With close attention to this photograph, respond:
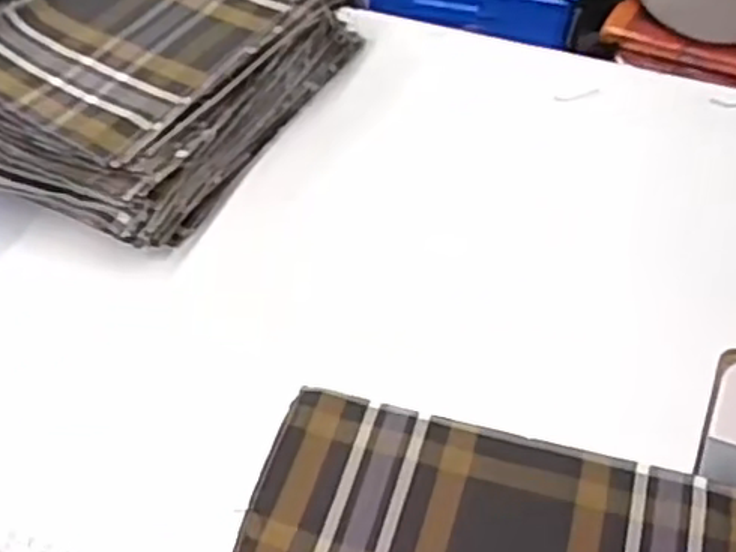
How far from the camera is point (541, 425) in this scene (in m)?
0.465

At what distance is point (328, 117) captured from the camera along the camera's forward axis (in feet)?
2.037

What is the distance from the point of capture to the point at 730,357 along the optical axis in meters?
0.475

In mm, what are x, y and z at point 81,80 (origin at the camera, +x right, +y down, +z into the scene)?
(-178, -118, 539)

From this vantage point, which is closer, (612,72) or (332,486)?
(332,486)

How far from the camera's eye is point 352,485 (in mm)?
421

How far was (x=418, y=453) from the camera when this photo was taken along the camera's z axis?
0.432 metres

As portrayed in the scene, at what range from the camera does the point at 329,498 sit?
16.31 inches

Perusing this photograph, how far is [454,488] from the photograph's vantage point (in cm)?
42.0

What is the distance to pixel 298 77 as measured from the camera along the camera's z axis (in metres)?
0.622

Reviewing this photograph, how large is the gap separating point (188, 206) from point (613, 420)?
0.286m

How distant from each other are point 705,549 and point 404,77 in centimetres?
40.8

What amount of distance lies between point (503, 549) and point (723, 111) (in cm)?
37.0

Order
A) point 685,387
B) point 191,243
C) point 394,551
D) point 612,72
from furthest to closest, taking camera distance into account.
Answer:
1. point 612,72
2. point 191,243
3. point 685,387
4. point 394,551

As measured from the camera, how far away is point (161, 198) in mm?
517

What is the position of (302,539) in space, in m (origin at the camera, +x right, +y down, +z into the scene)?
(-0.032, 0.128, 0.397)

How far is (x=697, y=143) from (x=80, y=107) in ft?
1.356

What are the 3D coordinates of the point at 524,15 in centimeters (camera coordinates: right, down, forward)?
(20.9, -34.3, 121.6)

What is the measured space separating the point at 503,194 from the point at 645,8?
663mm

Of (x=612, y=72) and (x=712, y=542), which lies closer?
(x=712, y=542)

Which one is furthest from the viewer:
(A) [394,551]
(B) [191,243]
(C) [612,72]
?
(C) [612,72]

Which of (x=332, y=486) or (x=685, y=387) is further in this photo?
(x=685, y=387)

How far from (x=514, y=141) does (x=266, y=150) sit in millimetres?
183
